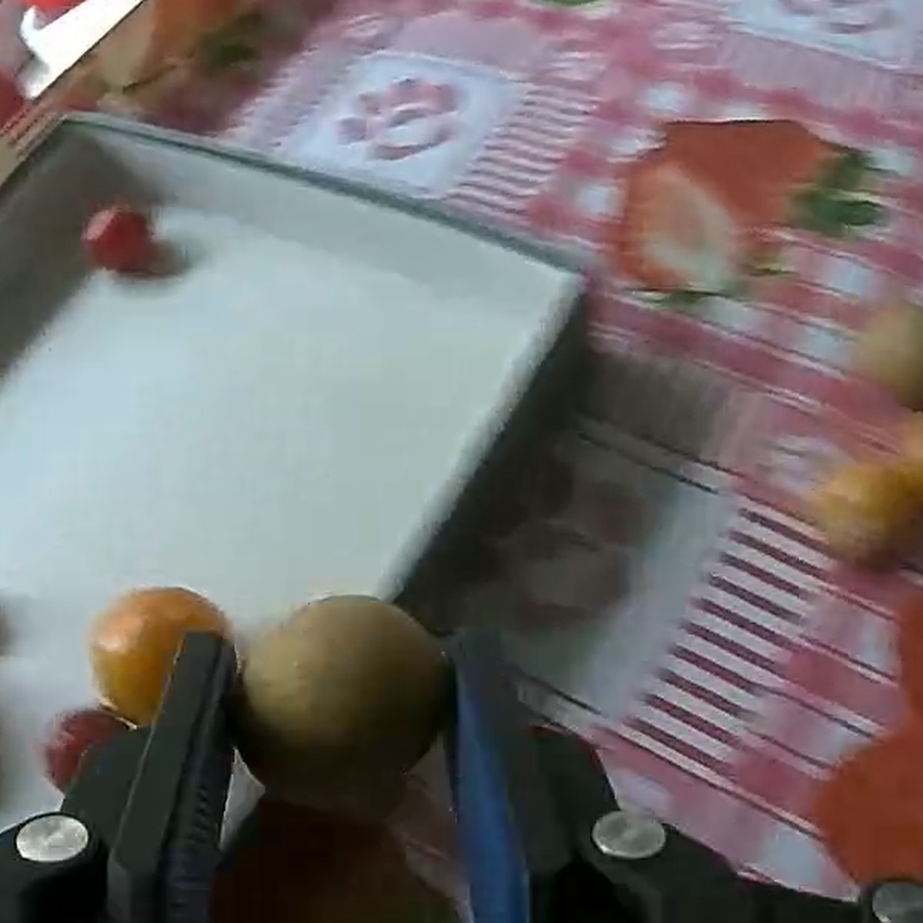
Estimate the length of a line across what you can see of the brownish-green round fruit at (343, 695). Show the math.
Physical size ≈ 2.6 cm
Endpoints: (320, 807), (365, 597)
Size in pixels = √((365 - 320)² + (807 - 597)²) = 215 px
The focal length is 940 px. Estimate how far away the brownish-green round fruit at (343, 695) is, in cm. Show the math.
Distance = focal length · physical size / size in pixels = 940 · 2.6 / 215 = 11.4 cm
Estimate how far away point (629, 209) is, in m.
0.27
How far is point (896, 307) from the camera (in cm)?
20.3
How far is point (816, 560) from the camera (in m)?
0.20
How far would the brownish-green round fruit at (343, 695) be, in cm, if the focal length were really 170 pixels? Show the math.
Distance = focal length · physical size / size in pixels = 170 · 2.6 / 215 = 2.1 cm
